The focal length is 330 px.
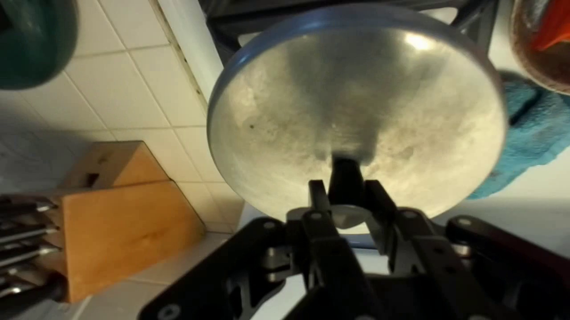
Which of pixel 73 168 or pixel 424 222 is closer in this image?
pixel 424 222

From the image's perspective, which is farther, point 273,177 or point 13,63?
point 13,63

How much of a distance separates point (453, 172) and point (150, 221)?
424 millimetres

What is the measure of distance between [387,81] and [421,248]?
70 millimetres

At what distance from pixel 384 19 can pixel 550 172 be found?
38.1 cm

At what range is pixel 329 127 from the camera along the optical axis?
0.16 metres

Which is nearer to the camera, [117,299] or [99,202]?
[99,202]

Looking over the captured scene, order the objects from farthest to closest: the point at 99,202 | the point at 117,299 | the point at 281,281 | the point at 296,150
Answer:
the point at 117,299
the point at 99,202
the point at 296,150
the point at 281,281

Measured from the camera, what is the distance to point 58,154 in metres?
0.55

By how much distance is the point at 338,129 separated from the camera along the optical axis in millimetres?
156

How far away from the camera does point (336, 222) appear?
15.6 cm

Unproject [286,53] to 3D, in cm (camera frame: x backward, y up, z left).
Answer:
(-13.1, 4.4, 0.1)

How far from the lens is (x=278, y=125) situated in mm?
158

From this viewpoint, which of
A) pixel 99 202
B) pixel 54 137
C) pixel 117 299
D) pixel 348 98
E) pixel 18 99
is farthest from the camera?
pixel 117 299

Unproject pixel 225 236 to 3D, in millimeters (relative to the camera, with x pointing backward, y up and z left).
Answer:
(-603, -137, 113)

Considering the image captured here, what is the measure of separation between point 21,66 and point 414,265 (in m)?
0.38

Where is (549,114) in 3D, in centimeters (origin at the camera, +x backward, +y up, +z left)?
(-27.7, 4.1, -22.2)

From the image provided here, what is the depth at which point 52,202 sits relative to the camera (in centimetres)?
35.6

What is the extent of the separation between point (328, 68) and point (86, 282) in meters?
0.39

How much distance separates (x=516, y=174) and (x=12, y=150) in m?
0.75

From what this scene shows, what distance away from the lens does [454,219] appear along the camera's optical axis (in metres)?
0.12

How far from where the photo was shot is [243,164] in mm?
180

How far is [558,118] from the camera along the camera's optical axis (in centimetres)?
28.0
